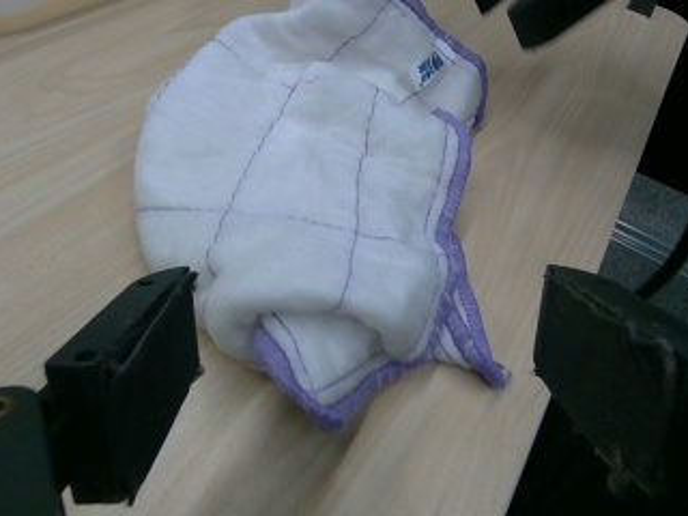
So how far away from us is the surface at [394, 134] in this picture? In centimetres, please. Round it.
Roughly 19 centimetres from the viewpoint.
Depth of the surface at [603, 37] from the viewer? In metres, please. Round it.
0.37 metres.
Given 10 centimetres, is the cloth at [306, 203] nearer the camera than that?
no
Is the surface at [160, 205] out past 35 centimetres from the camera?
no
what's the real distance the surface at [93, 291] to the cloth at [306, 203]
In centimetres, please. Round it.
Approximately 8 centimetres.
